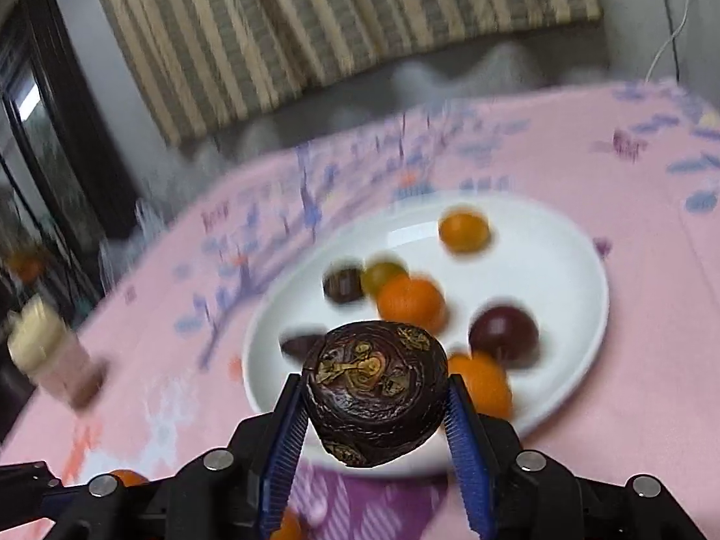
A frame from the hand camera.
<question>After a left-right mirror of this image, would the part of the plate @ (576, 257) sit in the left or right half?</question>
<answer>left</answer>
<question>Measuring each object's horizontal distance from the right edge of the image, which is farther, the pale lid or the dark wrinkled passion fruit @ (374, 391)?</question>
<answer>the pale lid</answer>
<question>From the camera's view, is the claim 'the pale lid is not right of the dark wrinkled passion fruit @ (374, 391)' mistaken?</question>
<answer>no</answer>
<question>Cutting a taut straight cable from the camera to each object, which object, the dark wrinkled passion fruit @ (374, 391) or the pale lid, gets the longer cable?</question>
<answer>the pale lid</answer>
